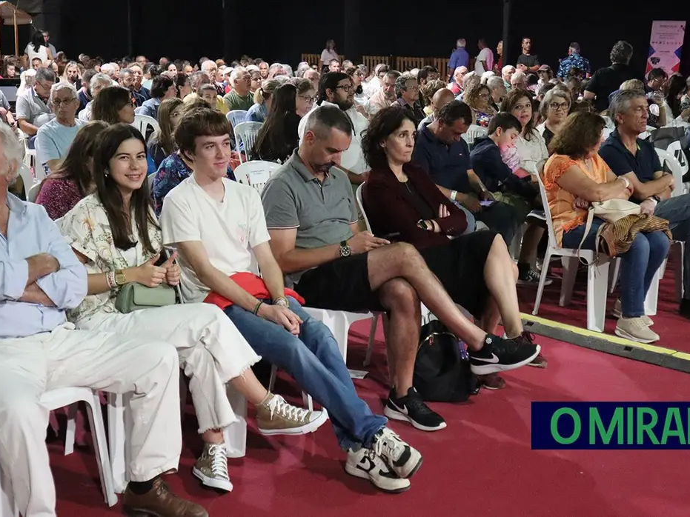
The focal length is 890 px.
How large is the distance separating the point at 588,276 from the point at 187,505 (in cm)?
255

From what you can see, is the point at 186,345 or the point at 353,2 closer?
the point at 186,345

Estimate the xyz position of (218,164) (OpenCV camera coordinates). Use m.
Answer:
(-0.42, -0.31, 2.96)

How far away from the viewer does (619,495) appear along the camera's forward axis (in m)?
2.67

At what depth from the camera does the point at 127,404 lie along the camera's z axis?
2581mm

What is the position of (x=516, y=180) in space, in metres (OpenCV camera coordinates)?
(0.97, -0.44, 5.06)

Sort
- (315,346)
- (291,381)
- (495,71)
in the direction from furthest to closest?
(495,71) → (291,381) → (315,346)

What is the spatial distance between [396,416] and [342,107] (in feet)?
9.20

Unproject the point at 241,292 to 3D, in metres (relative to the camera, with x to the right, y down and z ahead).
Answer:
(-0.34, 0.11, 2.90)

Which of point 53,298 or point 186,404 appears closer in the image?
point 53,298

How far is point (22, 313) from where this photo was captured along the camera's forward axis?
2477mm

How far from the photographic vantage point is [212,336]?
2575 millimetres

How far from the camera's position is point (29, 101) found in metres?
7.30

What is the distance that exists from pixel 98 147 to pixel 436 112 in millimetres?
3203

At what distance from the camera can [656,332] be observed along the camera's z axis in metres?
4.34

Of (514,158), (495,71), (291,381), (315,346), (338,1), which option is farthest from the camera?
(338,1)

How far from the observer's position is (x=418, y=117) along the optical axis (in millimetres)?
7154

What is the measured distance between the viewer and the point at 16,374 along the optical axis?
226 centimetres

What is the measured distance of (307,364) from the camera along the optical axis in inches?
107

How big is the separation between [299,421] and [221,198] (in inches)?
31.2

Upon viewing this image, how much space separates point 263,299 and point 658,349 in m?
1.93

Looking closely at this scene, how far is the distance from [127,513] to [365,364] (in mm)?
1497
